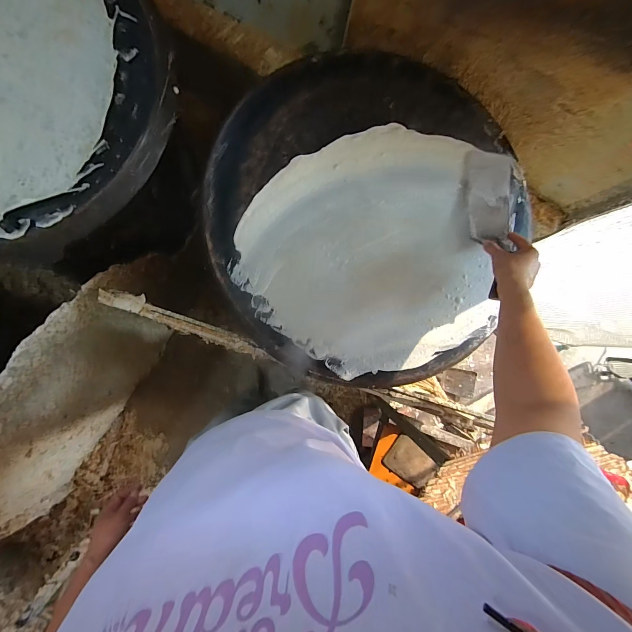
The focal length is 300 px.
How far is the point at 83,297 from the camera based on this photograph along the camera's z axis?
0.630 metres

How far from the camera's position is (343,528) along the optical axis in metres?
0.200

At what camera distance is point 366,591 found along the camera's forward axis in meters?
0.168

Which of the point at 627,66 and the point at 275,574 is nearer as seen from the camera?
the point at 275,574

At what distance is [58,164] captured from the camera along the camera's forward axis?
49.3 centimetres

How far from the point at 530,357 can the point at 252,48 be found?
3.116 feet

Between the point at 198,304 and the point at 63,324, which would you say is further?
the point at 198,304

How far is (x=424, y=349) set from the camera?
0.565 meters

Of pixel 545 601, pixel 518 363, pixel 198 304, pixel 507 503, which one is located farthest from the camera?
pixel 198 304

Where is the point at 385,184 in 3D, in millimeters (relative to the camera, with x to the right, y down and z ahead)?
(129, -243, 564)

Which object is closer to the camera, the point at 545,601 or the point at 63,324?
the point at 545,601

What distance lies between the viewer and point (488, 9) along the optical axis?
54.5 centimetres

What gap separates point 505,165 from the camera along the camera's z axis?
0.586m

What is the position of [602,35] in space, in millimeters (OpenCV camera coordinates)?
(493, -482, 524)

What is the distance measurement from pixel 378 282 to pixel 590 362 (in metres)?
1.483

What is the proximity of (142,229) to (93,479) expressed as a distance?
95.7 cm

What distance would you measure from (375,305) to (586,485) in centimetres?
37.9

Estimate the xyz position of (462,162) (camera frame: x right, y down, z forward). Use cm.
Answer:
(28.1, -29.3, 58.1)

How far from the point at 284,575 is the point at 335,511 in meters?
0.048

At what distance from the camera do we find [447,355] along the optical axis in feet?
1.887

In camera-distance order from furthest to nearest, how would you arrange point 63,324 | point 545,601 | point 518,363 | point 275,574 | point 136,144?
1. point 63,324
2. point 136,144
3. point 518,363
4. point 275,574
5. point 545,601

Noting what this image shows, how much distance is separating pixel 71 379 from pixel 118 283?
26.3 cm

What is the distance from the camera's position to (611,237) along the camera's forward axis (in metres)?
0.835
